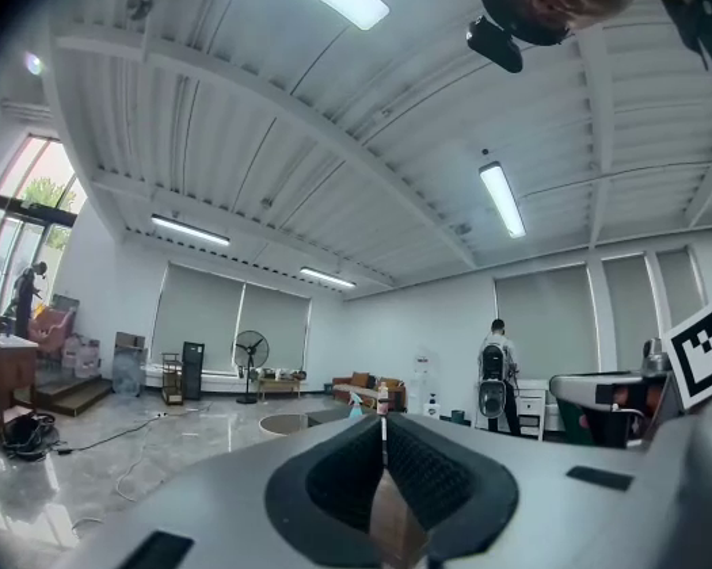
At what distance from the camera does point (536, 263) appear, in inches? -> 101.5
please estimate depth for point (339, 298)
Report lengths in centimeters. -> 588.2
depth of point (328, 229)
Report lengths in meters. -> 3.000
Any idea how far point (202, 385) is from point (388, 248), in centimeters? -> 440.5
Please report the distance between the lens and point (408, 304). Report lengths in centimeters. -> 422.6
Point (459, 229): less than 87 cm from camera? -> No
